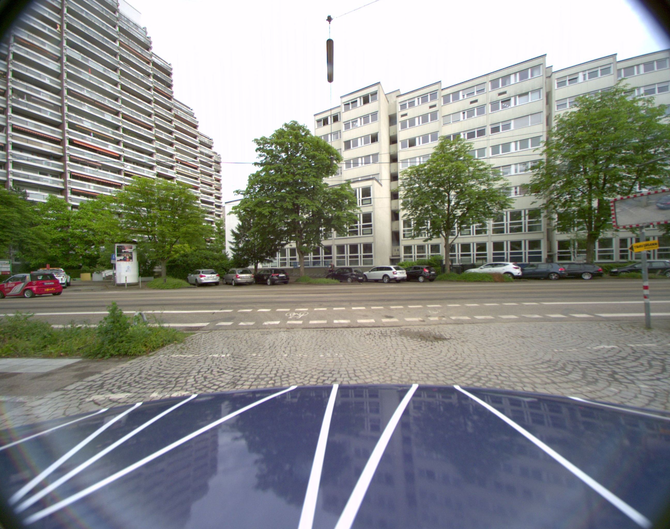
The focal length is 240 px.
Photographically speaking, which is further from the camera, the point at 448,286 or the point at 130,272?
the point at 130,272

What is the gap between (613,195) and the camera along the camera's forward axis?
22.9 metres

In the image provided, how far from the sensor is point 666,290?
12.3 m

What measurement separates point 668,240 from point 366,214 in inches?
1402

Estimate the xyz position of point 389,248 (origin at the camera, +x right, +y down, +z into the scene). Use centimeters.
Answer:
(758, -262, 3367)

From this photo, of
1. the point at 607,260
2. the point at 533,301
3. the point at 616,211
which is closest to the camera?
the point at 616,211

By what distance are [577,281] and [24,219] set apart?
51583 millimetres

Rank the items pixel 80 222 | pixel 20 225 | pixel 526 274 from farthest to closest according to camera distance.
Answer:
pixel 80 222 → pixel 20 225 → pixel 526 274

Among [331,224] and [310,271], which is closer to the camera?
[331,224]

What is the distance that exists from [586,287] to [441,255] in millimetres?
17404

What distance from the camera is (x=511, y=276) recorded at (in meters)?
19.5

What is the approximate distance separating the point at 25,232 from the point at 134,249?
13.0 m

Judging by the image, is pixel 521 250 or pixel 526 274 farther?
pixel 521 250

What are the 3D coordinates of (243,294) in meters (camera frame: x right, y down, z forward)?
(-5.72, 1.68, 14.53)

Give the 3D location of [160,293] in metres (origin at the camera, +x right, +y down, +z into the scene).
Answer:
(-12.10, 1.81, 16.17)

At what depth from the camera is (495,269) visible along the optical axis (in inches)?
801

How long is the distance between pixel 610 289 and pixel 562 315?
9677 millimetres

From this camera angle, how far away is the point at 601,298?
33.6 ft

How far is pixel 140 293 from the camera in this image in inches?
668

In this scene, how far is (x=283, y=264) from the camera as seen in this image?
35889 millimetres

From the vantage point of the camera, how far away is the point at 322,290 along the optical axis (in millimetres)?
16117

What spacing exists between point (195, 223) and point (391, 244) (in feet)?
82.6

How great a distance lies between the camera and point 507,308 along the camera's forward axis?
28.2ft
